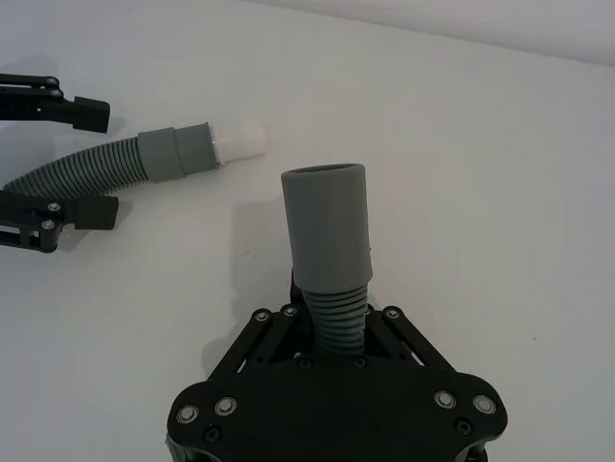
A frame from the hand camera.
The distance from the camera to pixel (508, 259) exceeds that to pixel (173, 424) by 71 mm.
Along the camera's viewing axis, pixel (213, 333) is 154 mm out.
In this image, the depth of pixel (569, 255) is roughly 166 mm.
